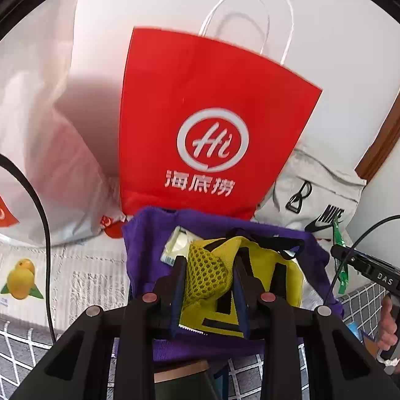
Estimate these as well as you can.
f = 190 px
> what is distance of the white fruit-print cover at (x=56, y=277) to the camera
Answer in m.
That's 0.187 metres.
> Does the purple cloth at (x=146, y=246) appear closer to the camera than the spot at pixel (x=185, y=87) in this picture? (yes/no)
No.
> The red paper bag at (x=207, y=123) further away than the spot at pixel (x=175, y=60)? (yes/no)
Yes.
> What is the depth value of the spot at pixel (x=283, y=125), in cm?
About 20.5 centimetres.
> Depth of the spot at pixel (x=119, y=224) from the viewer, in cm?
It's about 28.3 centimetres away.
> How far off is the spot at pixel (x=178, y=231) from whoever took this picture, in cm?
It's roughly 26.5 centimetres from the lens.
